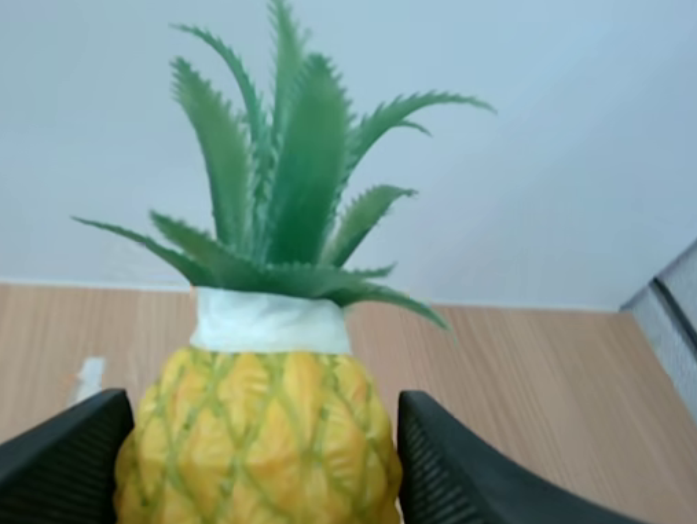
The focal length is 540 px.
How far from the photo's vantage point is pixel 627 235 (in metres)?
0.39

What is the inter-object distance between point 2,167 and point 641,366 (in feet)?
1.55

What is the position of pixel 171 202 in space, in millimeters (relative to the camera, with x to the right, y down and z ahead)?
(-106, -35, 314)

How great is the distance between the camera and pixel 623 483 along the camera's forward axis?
361 mm

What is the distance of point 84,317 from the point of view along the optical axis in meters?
0.35

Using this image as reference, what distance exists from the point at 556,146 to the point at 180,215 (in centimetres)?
22.7

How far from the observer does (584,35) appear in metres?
0.26

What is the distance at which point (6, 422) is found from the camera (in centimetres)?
29.2

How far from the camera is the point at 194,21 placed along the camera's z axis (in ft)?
0.75

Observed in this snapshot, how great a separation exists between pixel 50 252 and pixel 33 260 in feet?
0.05

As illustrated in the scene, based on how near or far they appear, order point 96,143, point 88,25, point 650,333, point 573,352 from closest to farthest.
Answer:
point 88,25, point 96,143, point 573,352, point 650,333

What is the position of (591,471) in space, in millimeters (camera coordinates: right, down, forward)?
(164, 141, 362)

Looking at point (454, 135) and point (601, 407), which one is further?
point (601, 407)

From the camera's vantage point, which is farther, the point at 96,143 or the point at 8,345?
the point at 8,345

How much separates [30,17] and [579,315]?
43.5cm

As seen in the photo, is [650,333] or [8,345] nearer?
[8,345]

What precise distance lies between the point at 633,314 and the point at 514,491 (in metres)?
0.46

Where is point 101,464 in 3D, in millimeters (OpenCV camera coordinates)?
(-48, 39, 100)

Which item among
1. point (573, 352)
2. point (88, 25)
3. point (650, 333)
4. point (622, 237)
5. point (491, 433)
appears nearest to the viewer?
point (88, 25)

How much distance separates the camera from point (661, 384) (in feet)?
1.41

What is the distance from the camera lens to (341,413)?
97 mm

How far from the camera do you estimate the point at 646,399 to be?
1.362ft

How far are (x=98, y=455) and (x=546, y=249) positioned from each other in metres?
0.35
